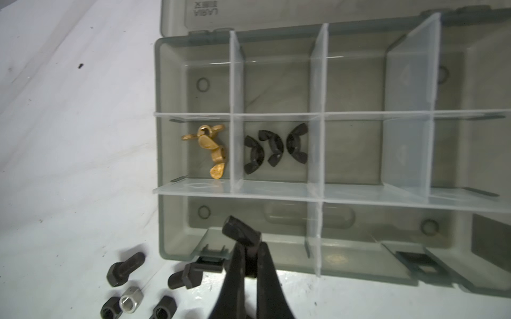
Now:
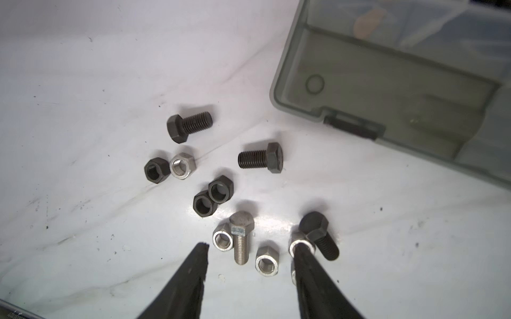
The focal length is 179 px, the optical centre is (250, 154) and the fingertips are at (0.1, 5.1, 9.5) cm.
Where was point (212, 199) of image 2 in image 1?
out of view
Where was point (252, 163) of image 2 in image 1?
[178, 284]
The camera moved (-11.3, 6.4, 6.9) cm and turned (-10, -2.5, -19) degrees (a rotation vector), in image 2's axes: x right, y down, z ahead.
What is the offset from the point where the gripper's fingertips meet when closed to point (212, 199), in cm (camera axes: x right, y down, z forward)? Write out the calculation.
Match in image 1: out of view, so can't triangulate
Depth by eye ≈ 18.3 cm
Right of the camera ≈ -3.8 cm
Down from the camera ≈ 4.4 cm
From the fingertips = (right, down, depth) - fingertips = (-3.8, 4.4, 18.3) - (0.1, 5.1, 9.5) = (-3.9, -0.7, 8.8) cm
Would closing now pinch that exact spot? no
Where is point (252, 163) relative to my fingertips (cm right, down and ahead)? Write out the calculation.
Match in image 1: (178, 284)
Lens distortion: small
Corrected for the turn = (178, 284) rotated by (10, 2.5, 19) degrees = (163, 215)
Disparity in x = 163 - 252 = -89 px
Pixels from centre = 163 - 250 = -87 px
Depth = (focal length × move right - pixels from centre × move ahead) / disparity = (179 × (-11.3) - (-87) × 6.9) / (-89) = (-2022.7 - (-600.3)) / (-89) = -1422.4 / (-89) = 16.0 cm
Right of the camera = (x - centre x) × depth / focal length = (252 - 250) × 16.0 / 179 = 0.2 cm
Down from the camera = (y - centre y) × depth / focal length = (163 - 154) × 16.0 / 179 = 0.8 cm
From the fingertips = (right, down, depth) - fingertips = (0.2, 0.8, 16.0) - (0.1, 5.1, 9.5) = (0.1, -4.3, 6.5) cm
Would closing now pinch that exact spot? no
